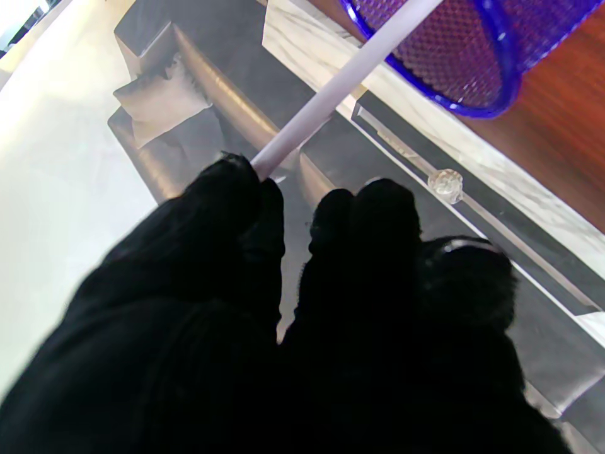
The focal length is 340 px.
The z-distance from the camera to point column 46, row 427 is 47 mm.
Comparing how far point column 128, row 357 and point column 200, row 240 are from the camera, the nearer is point column 128, row 357.
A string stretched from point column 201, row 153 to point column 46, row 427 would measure 567 mm.
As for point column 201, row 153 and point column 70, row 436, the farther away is point column 201, row 153.
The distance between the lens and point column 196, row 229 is 77 mm.
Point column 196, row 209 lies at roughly 80 mm from the camera.
